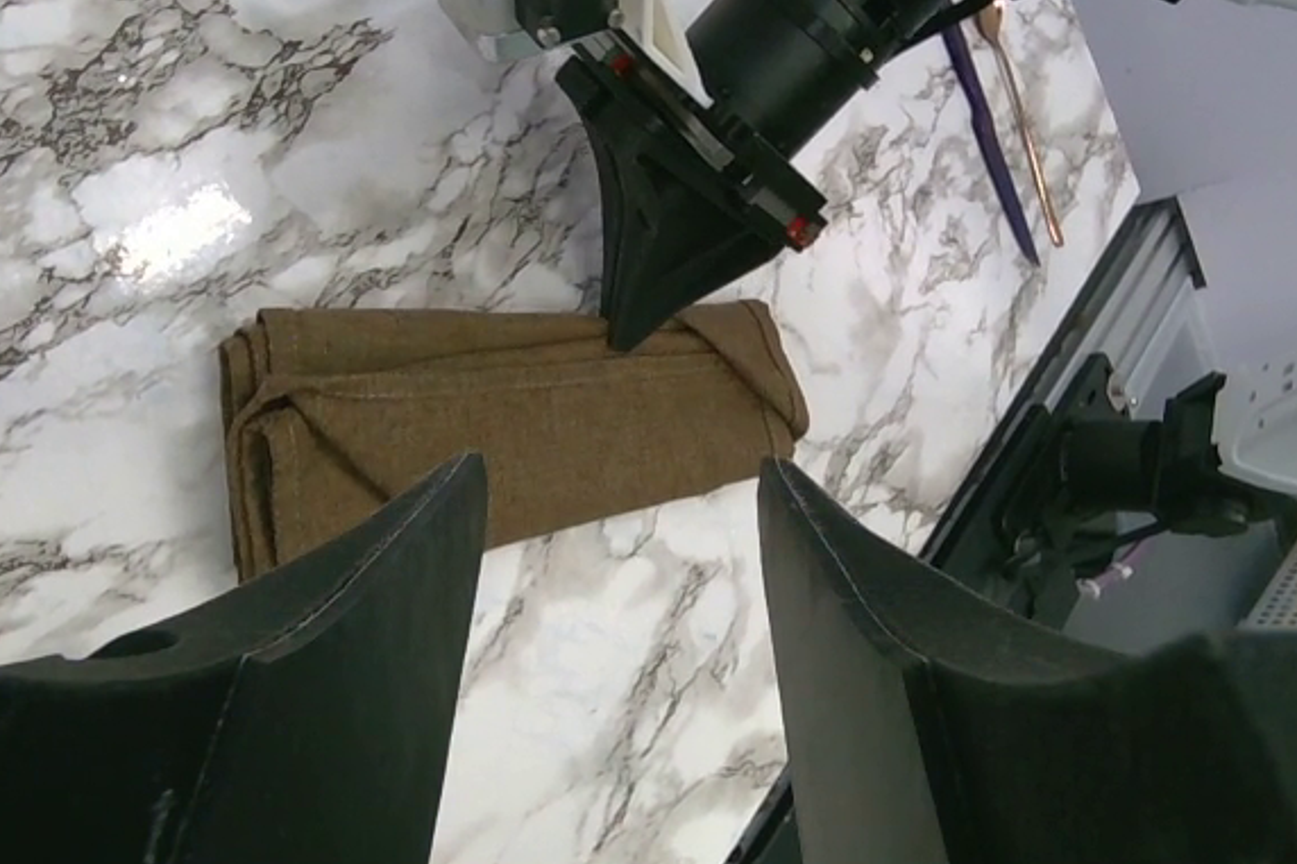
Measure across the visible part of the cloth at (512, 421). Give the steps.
Real size ≈ 8.5 cm
Endpoints: (498, 316), (528, 536)
Apparent size = √((528 - 498)² + (536 - 316)²) = 222 px
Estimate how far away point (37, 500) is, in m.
0.254
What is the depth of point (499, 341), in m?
0.337
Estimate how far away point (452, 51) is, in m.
0.349
